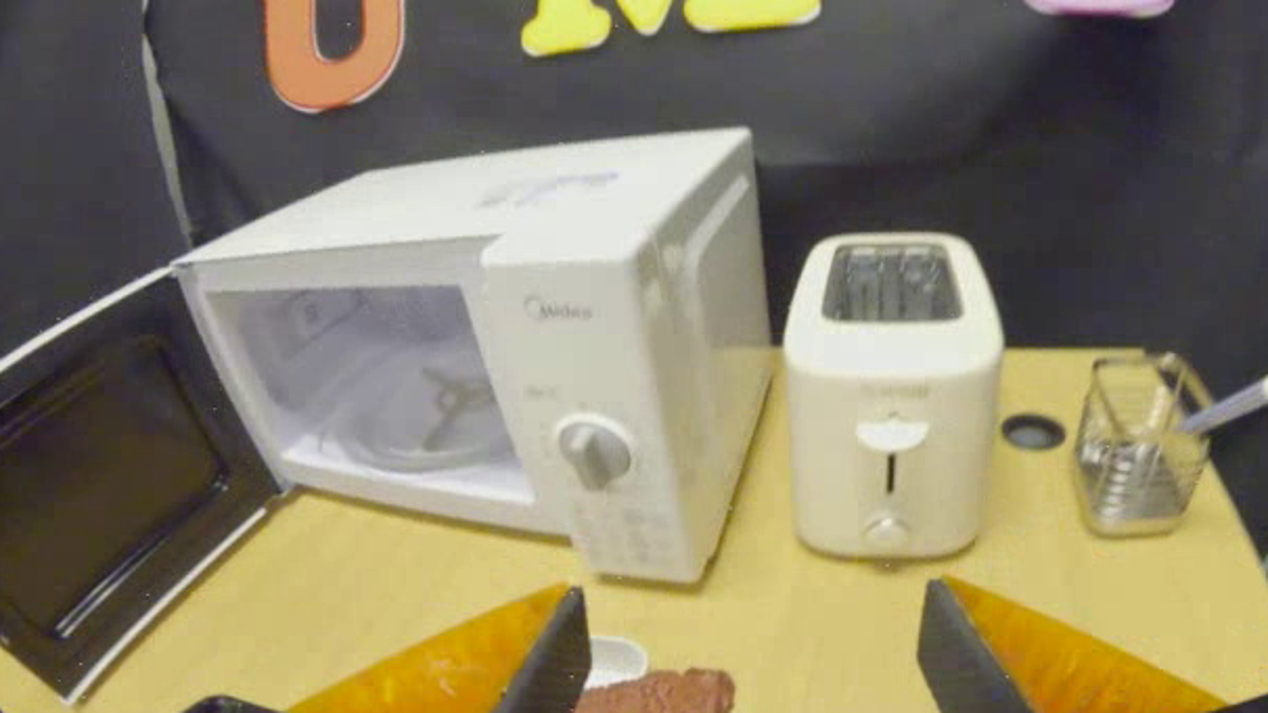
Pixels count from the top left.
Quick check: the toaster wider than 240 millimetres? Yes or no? no
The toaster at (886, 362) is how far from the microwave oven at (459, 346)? 481 millimetres
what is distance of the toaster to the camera 355 millimetres
